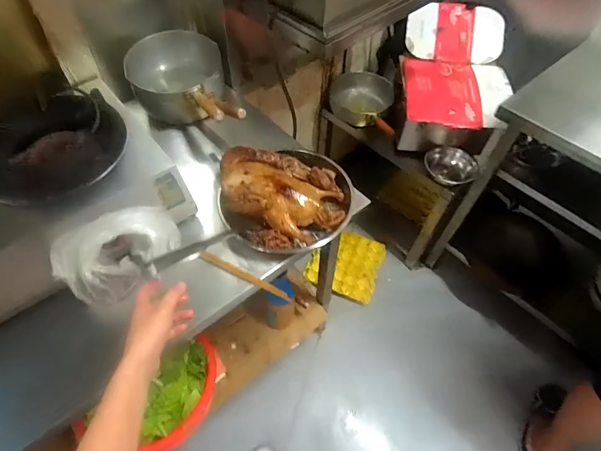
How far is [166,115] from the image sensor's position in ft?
3.050

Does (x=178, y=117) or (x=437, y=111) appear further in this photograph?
(x=437, y=111)

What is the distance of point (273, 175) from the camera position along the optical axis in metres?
0.771

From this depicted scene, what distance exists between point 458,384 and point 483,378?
0.092 meters

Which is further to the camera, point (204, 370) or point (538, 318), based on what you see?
point (538, 318)

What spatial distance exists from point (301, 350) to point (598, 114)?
126.2 centimetres

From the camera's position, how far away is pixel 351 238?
1644mm

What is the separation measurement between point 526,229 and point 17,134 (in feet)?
5.319

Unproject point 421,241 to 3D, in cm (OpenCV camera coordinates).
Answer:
(47.1, 6.4, 145.6)

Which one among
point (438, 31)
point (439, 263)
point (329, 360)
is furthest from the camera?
point (439, 263)

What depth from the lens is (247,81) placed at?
1.088m

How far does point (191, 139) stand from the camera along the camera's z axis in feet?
3.062

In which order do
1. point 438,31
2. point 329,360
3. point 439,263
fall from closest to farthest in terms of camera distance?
point 438,31 < point 329,360 < point 439,263

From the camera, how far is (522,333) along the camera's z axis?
4.565 ft

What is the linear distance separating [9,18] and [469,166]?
4.271ft

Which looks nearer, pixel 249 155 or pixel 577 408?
pixel 249 155

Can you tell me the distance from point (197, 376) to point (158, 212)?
0.483 m

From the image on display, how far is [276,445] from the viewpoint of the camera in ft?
4.074

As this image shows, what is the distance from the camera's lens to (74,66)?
83.1cm

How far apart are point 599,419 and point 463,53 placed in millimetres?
1239

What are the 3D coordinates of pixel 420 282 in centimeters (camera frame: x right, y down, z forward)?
(49.0, 23.3, 152.3)

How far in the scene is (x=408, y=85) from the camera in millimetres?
1159

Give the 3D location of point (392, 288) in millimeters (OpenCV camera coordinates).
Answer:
(375, 257, 1516)
